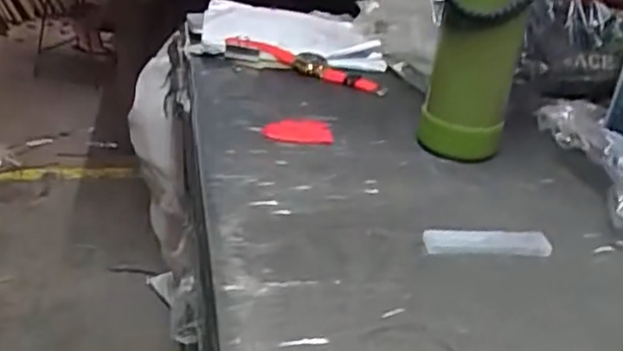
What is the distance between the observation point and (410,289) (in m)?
0.495

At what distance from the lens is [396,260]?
530mm

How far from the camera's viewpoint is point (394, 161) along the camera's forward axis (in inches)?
27.54

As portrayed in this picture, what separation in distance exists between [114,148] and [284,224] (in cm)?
214.9

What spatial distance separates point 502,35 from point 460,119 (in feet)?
0.351

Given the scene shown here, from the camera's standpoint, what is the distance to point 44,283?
1791 millimetres

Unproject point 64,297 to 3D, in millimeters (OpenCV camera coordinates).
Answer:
(-691, 343, 1752)

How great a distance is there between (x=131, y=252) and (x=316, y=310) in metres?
1.547

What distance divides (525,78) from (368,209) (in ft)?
1.687

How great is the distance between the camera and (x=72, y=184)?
7.495ft

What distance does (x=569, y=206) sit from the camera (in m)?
0.646

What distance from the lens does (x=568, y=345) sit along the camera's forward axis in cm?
46.2

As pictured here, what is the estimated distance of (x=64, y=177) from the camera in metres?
2.326

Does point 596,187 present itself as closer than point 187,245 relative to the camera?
Yes

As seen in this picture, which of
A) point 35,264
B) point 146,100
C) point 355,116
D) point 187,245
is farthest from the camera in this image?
point 35,264

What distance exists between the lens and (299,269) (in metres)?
0.494

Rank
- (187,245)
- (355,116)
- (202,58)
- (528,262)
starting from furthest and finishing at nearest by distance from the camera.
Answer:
1. (187,245)
2. (202,58)
3. (355,116)
4. (528,262)

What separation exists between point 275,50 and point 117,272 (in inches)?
45.19

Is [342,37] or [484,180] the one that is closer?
[484,180]

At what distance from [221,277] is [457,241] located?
21.5 cm

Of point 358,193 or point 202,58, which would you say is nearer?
point 358,193

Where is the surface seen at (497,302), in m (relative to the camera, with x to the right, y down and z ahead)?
(0.147, 0.100, 0.493)

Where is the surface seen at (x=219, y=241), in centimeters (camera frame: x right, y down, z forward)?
(-7.5, 5.4, 51.2)
